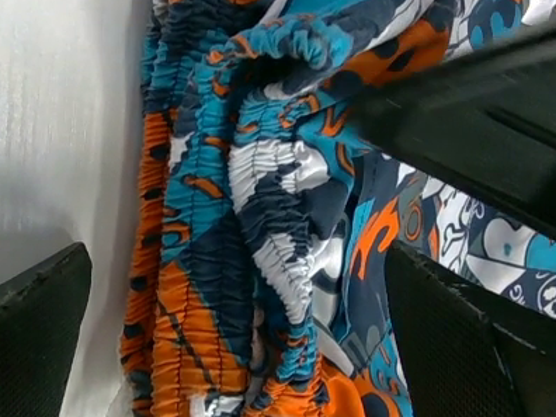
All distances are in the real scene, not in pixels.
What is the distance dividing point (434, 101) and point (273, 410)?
9.7cm

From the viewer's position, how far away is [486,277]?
0.46 metres

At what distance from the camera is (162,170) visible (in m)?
0.16

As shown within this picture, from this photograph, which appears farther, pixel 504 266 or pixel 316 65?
pixel 504 266

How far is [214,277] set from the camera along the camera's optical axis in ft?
0.51

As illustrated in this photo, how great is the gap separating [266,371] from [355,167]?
0.08 metres

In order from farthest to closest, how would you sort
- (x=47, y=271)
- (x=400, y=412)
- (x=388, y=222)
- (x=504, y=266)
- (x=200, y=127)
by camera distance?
(x=504, y=266) > (x=388, y=222) > (x=400, y=412) > (x=200, y=127) > (x=47, y=271)

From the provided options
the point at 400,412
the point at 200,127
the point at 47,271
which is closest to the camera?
the point at 47,271

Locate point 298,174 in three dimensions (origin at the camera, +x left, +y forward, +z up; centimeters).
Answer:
(-0.6, 17.0, 1.1)

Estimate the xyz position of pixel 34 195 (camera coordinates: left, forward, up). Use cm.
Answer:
(6.2, 13.5, 0.3)

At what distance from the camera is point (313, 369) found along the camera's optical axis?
0.552ft

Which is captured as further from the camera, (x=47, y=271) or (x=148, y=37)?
(x=148, y=37)

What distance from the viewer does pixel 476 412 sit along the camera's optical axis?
0.10 metres

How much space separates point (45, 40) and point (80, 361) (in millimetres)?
90

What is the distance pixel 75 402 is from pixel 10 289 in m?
0.07

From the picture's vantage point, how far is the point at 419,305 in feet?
0.40

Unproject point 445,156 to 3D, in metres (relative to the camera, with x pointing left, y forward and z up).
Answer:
(-0.043, 0.144, 0.014)

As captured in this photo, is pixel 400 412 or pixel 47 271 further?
pixel 400 412

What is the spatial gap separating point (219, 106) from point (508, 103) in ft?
0.25

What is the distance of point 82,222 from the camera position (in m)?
0.15

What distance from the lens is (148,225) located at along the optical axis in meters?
0.16

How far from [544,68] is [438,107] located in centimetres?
2.8

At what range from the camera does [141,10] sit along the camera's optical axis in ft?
0.49
